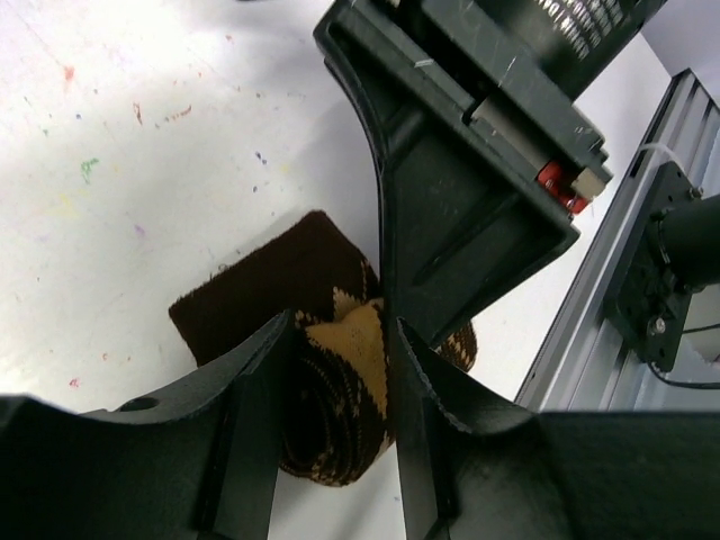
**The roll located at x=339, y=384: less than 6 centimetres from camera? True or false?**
False

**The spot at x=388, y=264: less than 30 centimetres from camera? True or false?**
True

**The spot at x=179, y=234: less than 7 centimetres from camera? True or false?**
False

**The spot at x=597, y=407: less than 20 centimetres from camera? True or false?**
False

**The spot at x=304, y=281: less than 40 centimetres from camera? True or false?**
True

